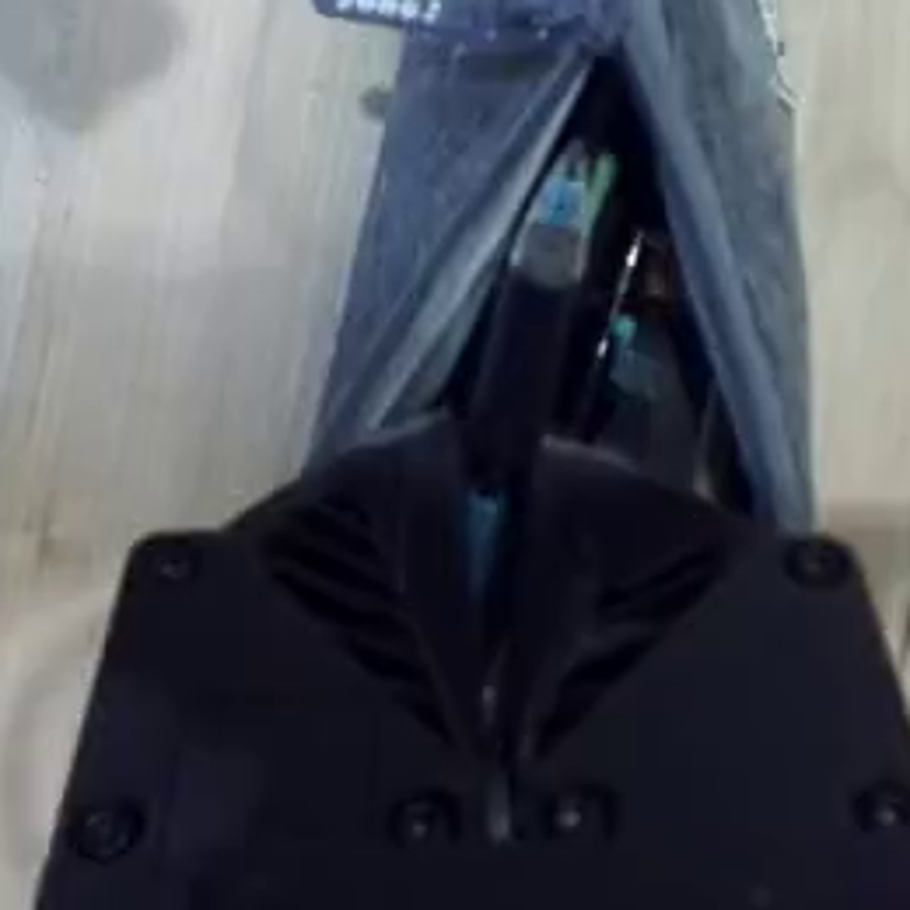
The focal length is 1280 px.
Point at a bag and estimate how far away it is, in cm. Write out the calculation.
Pixel: (589, 19)
Opposite edges: (383, 147), (789, 147)
Size in pixels = 789 - 383 = 406 px
True size ~ 8.0 cm
Distance from the camera = focal length * true size / size in pixels = 1280 * 8.0 / 406 = 25.2 cm
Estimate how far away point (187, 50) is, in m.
0.318
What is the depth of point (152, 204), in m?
0.316
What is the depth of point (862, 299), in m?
0.311
